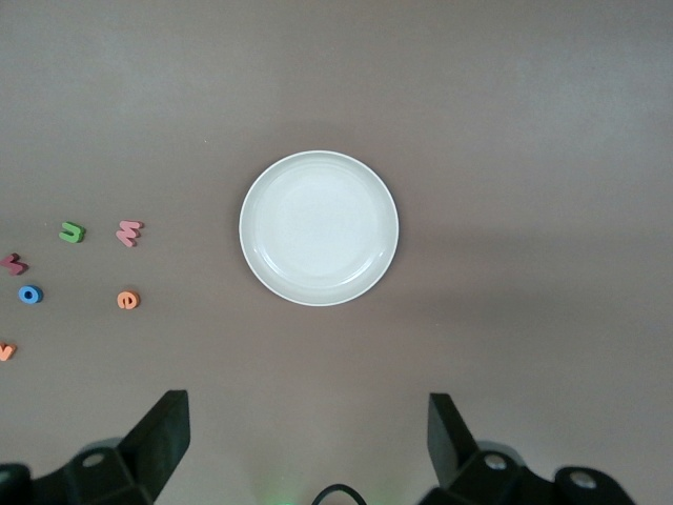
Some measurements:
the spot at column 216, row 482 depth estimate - 63.8 cm
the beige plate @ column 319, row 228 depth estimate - 52.9 cm
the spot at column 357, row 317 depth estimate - 56.7 cm
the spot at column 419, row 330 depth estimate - 57.5 cm
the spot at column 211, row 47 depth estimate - 47.4 cm
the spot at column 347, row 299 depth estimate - 53.6 cm
